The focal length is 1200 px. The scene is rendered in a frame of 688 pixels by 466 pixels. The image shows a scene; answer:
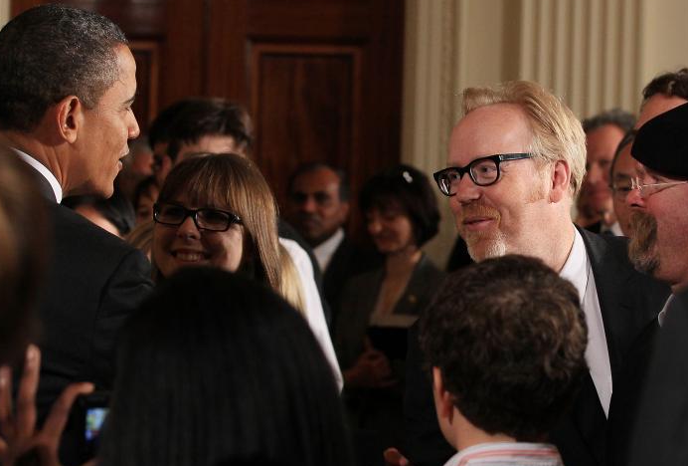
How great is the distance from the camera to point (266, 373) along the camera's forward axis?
1.40 metres

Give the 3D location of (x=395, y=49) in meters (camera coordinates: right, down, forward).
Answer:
(0.25, -0.91, 5.92)

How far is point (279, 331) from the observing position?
144 cm

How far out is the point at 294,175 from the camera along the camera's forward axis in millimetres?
5721

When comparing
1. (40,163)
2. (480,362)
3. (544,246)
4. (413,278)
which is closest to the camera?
(480,362)

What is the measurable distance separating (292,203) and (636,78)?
66.0 inches

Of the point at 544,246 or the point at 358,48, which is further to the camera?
the point at 358,48

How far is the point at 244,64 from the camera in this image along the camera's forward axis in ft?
19.5

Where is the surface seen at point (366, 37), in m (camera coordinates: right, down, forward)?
(0.11, -0.97, 5.94)

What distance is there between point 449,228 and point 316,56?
117 cm

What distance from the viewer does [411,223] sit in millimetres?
5026

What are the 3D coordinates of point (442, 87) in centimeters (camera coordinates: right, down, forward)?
(45, -67, 551)

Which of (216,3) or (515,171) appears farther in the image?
(216,3)

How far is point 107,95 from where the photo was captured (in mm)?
2521

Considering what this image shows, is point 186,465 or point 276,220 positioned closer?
point 186,465

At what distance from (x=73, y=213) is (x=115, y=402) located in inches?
35.6

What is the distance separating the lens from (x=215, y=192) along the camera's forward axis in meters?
3.10

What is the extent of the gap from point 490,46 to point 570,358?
3855 millimetres

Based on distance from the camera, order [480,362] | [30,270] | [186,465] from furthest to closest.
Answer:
[480,362], [186,465], [30,270]

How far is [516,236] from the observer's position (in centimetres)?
288

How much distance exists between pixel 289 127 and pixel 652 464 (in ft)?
15.3

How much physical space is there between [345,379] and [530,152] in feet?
6.03

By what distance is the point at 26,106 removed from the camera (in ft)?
8.01
